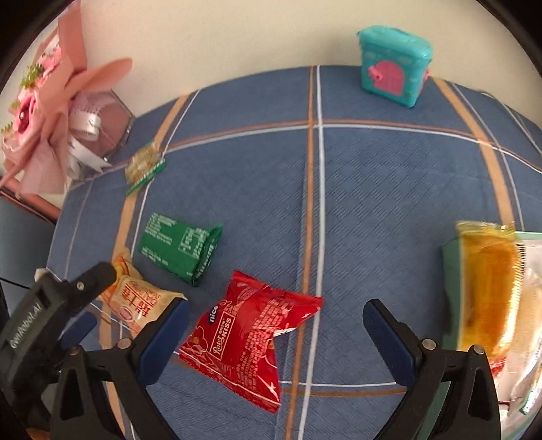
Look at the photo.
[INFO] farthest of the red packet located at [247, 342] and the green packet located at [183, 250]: green packet
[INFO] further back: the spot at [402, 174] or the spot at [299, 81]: spot at [299, 81]
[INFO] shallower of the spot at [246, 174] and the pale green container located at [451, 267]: pale green container located at [451, 267]
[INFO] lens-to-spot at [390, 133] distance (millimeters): 162
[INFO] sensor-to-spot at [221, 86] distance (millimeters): 262
